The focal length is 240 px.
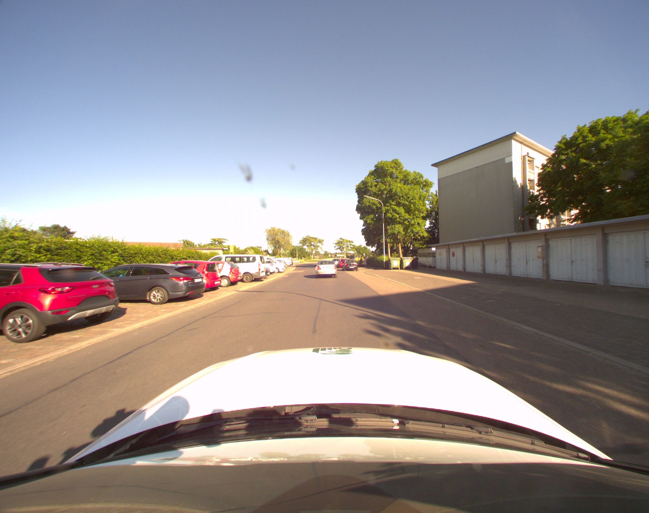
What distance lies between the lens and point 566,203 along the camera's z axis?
27.2m

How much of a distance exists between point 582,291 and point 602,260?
266 centimetres

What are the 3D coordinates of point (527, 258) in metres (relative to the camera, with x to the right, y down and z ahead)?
(12.39, 0.20, 15.13)

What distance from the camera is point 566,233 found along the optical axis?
494 inches

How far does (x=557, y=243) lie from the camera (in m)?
13.2

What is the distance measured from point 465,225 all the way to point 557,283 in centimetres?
2602

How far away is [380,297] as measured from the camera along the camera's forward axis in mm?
9424

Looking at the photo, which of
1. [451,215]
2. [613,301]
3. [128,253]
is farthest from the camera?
[451,215]

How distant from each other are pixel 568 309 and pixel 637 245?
689 centimetres

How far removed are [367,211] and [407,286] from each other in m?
21.8

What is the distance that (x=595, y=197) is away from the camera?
68.9ft

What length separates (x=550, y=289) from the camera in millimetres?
10822

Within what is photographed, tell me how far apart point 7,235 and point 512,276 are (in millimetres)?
25175

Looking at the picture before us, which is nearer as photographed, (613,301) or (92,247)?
(613,301)

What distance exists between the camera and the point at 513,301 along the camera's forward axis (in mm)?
7941

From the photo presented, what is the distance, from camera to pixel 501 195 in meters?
31.8

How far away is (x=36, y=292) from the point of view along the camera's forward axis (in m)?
4.81

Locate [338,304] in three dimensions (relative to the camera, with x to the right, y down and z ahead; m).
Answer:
(0.29, 1.58, 7.86)

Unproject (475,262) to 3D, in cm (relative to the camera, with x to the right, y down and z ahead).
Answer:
(1247, 60, 2065)

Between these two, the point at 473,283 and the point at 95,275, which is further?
the point at 473,283

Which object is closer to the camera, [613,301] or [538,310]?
[538,310]

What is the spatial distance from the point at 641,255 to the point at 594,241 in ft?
6.06

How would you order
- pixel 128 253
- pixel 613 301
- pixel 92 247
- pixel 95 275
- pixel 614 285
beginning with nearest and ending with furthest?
pixel 95 275
pixel 613 301
pixel 614 285
pixel 92 247
pixel 128 253
